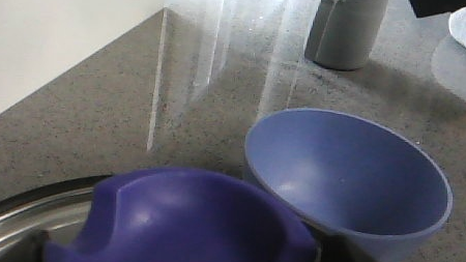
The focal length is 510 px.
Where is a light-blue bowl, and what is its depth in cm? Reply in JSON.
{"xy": [345, 171], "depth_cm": 44.3}
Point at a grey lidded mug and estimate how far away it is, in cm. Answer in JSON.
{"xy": [351, 8], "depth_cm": 61.1}
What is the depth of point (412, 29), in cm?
82.5
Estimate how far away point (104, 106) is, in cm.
51.2
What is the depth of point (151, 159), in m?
0.45
